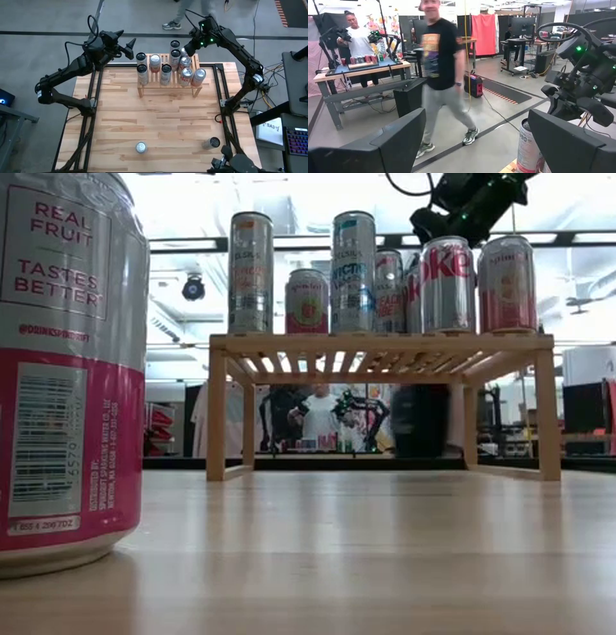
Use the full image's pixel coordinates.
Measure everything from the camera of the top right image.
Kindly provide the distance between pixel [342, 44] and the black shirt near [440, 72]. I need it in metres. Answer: 2.05m
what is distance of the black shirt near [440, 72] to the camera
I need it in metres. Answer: 1.32m
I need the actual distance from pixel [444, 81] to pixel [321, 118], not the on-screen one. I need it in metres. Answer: 2.65m
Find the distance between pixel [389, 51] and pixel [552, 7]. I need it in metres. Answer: 5.25m
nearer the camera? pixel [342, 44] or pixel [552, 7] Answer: pixel [342, 44]
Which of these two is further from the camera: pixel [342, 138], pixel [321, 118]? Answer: pixel [321, 118]
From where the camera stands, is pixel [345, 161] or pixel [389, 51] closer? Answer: pixel [345, 161]
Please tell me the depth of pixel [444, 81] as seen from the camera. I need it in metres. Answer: 1.36m
